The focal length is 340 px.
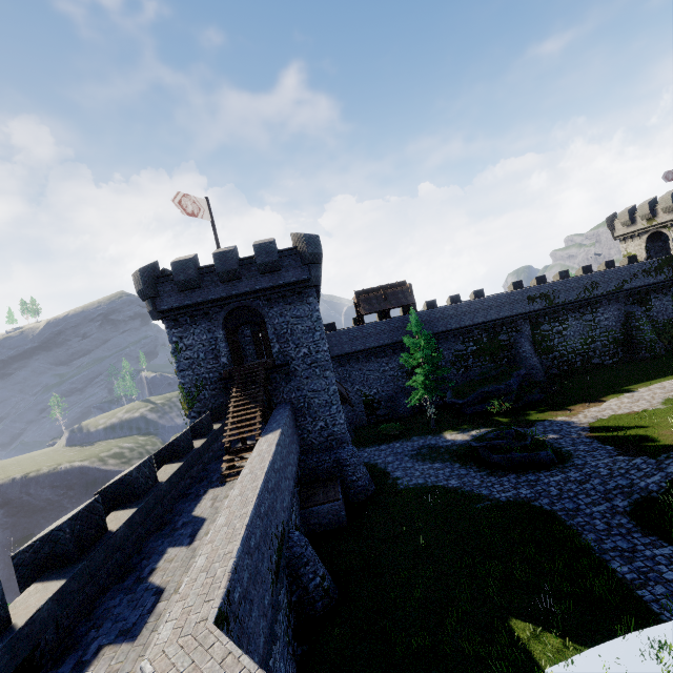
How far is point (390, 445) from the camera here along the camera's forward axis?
28.3m

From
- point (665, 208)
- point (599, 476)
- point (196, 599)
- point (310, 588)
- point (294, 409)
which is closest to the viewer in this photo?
point (196, 599)

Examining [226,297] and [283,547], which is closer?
[283,547]

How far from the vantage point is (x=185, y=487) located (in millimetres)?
13789

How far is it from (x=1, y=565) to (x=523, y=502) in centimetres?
10040

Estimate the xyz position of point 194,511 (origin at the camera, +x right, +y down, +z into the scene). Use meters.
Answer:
(-4.99, 6.13, 11.78)

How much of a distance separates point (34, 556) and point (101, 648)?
304cm

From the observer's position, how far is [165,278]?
20.9 m

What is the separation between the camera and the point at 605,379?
32.8 meters

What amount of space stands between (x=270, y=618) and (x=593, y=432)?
23.9 m

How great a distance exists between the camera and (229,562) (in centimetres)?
692

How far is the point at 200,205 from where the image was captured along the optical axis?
2117 cm

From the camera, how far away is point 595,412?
25766mm

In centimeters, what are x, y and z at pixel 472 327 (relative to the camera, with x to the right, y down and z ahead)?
(1480, -97, 3656)

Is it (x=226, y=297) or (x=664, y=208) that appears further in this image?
(x=664, y=208)

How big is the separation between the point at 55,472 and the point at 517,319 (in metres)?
97.2

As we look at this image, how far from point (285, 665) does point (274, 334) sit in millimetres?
15491

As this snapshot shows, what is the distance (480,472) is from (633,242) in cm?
4163

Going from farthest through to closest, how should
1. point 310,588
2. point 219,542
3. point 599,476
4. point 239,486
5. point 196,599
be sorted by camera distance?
1. point 599,476
2. point 310,588
3. point 239,486
4. point 219,542
5. point 196,599

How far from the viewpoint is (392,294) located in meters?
37.3

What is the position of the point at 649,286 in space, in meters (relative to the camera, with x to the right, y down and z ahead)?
(34.92, -5.58, 37.56)

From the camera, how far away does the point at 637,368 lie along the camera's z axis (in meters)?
33.5

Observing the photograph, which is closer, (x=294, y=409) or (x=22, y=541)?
(x=294, y=409)
